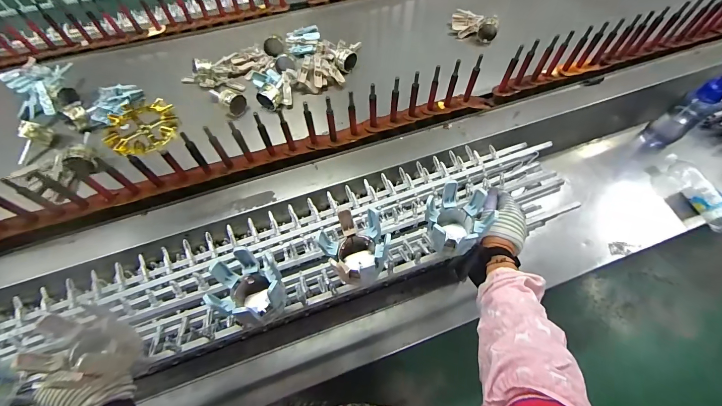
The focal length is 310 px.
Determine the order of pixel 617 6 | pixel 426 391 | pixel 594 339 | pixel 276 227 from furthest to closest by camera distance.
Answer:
pixel 617 6, pixel 594 339, pixel 426 391, pixel 276 227

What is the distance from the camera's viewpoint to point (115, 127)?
1.776 feet

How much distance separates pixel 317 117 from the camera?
2.974 ft

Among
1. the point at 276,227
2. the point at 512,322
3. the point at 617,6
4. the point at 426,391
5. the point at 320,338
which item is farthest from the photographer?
the point at 617,6

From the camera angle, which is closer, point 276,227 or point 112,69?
point 276,227

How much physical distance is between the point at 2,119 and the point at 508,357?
158.8 cm

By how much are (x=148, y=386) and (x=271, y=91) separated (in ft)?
2.408

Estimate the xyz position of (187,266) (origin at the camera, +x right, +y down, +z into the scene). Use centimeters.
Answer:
(-36.8, 13.6, 65.1)

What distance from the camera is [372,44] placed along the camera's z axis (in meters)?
1.172

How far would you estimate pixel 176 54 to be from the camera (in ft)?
3.417

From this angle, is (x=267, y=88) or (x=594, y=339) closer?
(x=267, y=88)

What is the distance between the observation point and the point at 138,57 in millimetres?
996

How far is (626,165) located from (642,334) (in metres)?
0.962

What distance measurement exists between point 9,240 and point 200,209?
1.190 ft

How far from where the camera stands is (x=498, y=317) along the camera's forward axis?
0.435m

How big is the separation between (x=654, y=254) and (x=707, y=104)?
1.133 meters

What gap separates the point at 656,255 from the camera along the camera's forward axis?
1.632m

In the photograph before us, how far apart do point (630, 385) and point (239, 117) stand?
217.5 cm

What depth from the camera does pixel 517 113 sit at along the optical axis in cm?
83.4

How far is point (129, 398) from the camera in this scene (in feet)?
1.552

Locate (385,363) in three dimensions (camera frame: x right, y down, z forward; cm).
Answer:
(11.1, 71.8, 136.5)

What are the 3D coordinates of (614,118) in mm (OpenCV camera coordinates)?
(807, -271, 975)

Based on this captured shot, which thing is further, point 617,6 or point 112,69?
point 617,6
